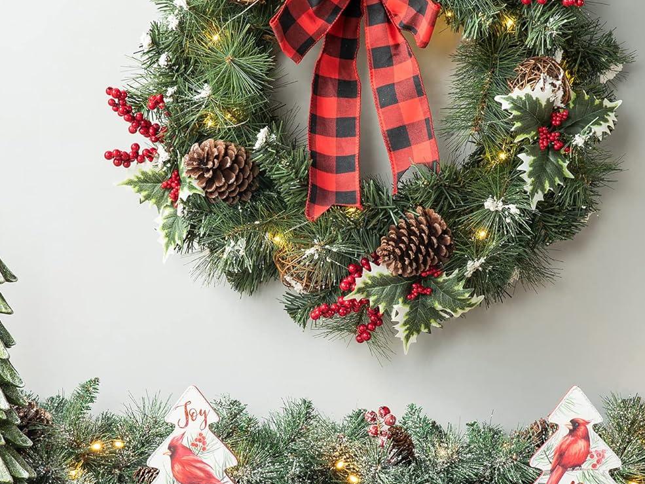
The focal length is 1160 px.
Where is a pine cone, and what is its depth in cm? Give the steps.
Location: (222, 169)
Edges: (188, 150), (255, 189)
Size in pixels = sqrt((255 - 188)**2 + (189 - 150)**2) = 78 px
True size ~ 9.1 cm
Depth = focal length * true size / size in pixels = 1160 * 9.1 / 78 = 135.3 cm
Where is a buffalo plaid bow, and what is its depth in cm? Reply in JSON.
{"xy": [340, 40], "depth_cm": 141.2}
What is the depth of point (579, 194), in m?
1.40
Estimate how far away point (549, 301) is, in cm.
145.9
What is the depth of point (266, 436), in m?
1.37
